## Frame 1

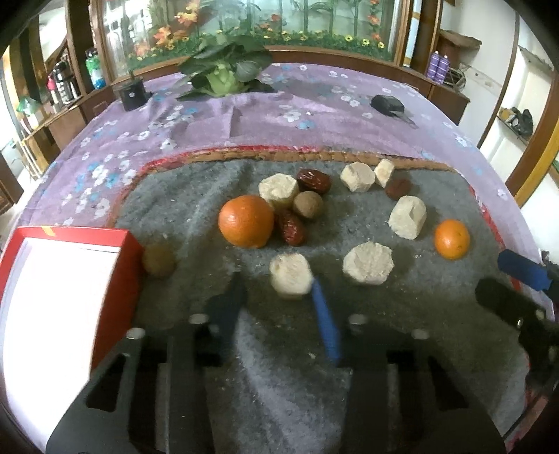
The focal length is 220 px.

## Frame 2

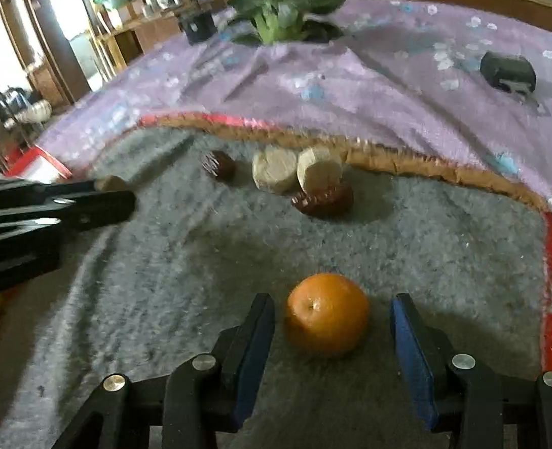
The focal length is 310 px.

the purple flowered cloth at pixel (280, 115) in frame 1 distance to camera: 0.252 m
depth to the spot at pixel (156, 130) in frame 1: 0.254 m
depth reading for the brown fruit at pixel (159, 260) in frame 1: 0.118 m
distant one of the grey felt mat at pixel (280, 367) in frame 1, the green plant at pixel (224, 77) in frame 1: the green plant
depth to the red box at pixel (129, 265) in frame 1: 0.107 m
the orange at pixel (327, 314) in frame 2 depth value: 0.107 m
